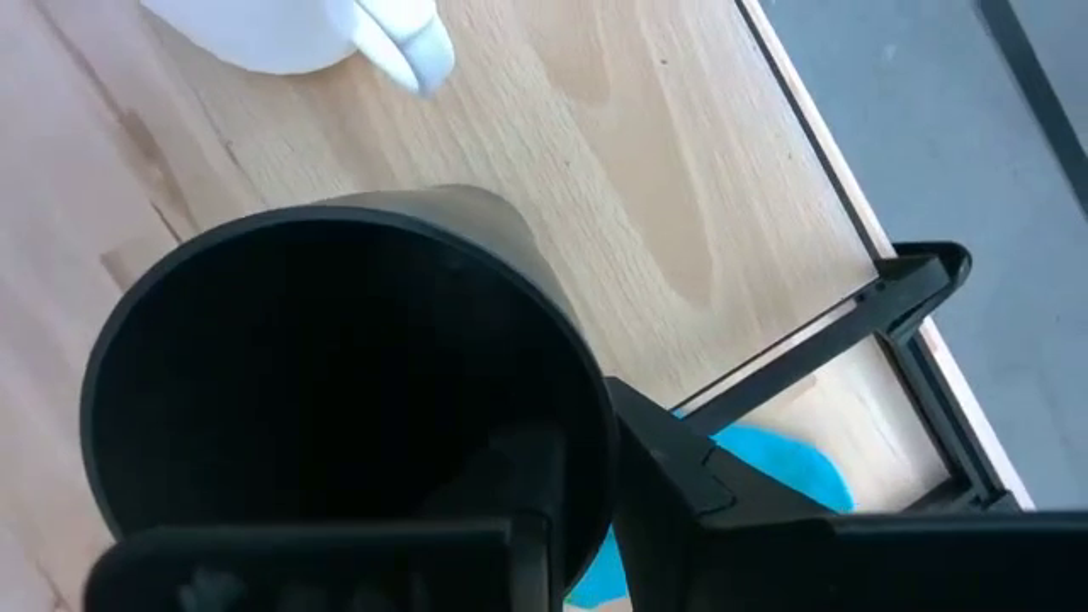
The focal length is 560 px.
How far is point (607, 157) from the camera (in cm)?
21.6
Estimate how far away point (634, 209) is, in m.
0.218
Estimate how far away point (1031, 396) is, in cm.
136.0
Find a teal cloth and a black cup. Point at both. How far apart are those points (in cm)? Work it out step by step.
Teal cloth: at (784, 458), depth ≈ 37.7 cm
Black cup: at (345, 334), depth ≈ 15.1 cm
Offset in the image plane ≈ 24.0 cm
Depth offset = 37.7 - 15.1 = 22.6 cm
Total distance = √(offset in the image plane² + depth offset²) = √(24.0² + 22.6²) = 33.0 cm
